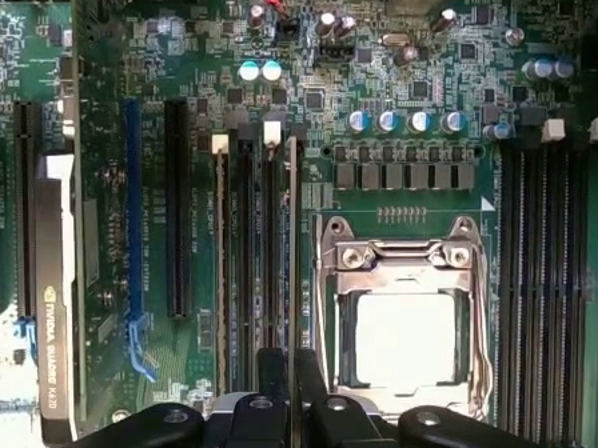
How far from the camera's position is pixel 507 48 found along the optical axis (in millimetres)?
234

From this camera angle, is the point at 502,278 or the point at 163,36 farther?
the point at 502,278

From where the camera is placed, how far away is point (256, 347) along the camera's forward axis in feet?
0.739

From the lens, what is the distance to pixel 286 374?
5.35 inches

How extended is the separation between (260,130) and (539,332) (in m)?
0.152

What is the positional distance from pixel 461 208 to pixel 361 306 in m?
0.061

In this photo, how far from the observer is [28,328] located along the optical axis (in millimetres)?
202

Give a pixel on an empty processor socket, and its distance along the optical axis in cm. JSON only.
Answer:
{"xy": [405, 332], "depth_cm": 22.9}

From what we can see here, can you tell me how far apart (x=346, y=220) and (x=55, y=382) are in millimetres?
130

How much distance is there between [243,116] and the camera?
0.218m

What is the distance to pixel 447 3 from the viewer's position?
0.228 m

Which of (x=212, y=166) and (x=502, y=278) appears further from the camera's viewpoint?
(x=502, y=278)

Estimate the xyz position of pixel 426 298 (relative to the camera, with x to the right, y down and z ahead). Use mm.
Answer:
(54, 31, 230)

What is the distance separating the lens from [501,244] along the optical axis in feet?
0.787

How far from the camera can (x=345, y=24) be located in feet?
0.694

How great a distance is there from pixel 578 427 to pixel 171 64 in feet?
0.788

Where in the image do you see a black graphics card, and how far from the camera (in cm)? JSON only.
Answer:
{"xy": [55, 307], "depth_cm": 14.8}

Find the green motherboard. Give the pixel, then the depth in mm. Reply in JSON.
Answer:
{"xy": [410, 52], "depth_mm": 217}

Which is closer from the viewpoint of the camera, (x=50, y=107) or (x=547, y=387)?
(x=50, y=107)

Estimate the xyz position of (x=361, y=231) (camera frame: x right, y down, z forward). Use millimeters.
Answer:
(26, 3, 230)
